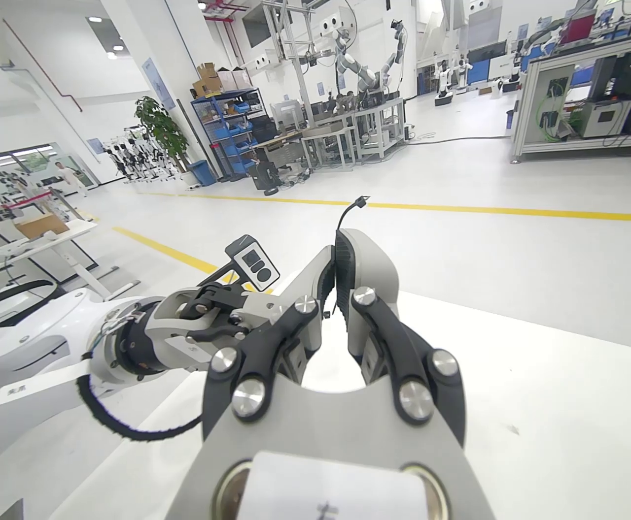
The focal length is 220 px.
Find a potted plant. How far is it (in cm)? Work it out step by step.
Position in the image: (150, 113)
Endpoints: (156, 139), (176, 123)
Apparent size = √((176 − 156)² + (139 − 123)²) = 26 px
True size ≈ 49.8 cm
Distance from the camera = focal length × true size / apparent size = 220 × 49.8 / 26 = 421.4 cm
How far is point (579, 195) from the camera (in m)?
1.71
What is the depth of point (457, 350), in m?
0.37
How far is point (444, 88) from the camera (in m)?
5.43
